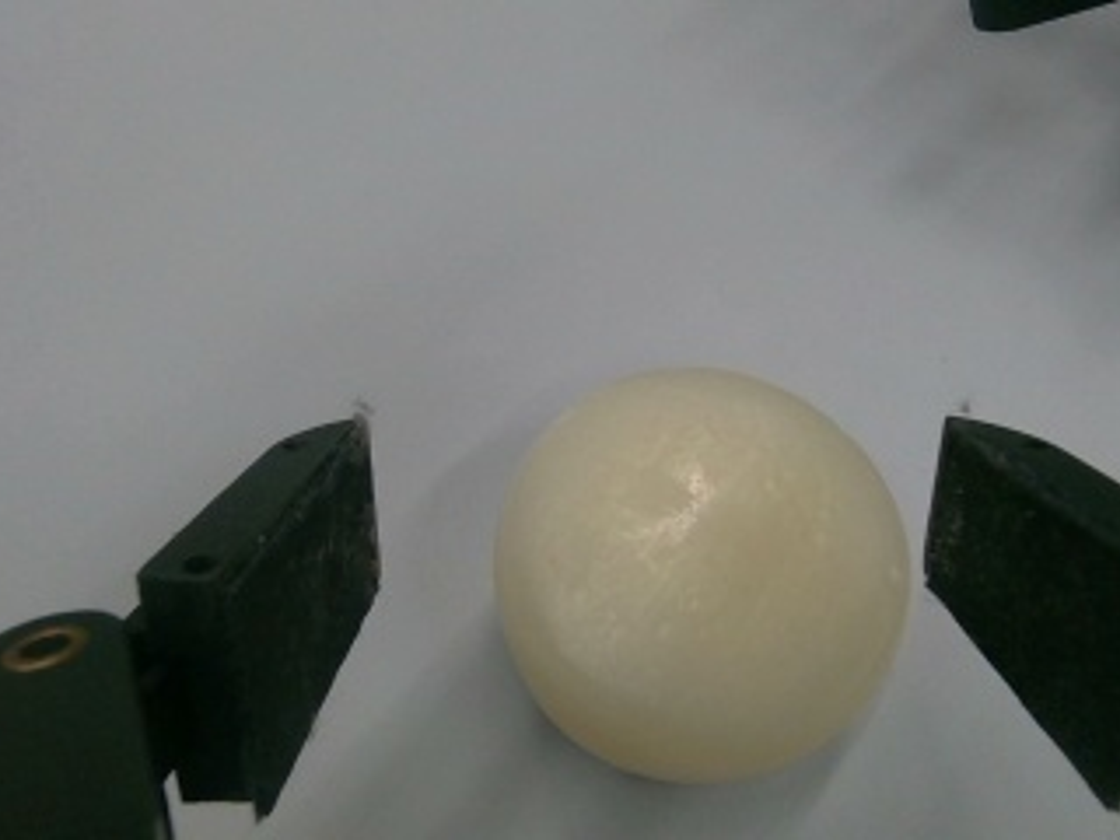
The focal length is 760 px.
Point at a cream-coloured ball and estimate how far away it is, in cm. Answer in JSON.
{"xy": [701, 572], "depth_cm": 11.1}
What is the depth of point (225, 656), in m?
0.07
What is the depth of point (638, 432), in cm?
12.4
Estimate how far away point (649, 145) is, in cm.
21.7
